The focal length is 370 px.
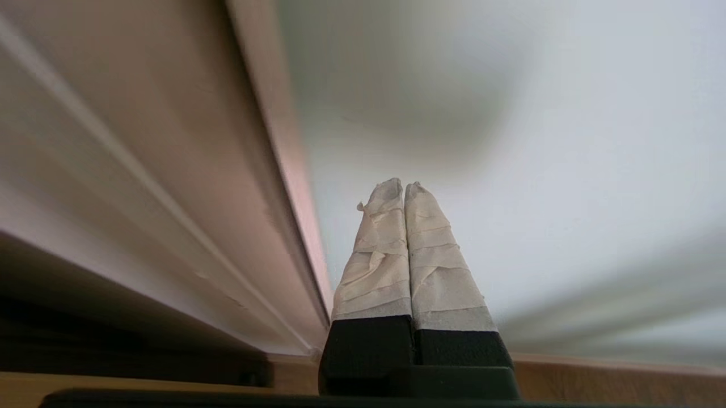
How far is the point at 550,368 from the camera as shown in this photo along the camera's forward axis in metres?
0.877

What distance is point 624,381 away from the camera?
0.874 meters

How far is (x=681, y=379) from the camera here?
88.7 cm

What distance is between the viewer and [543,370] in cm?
87.4
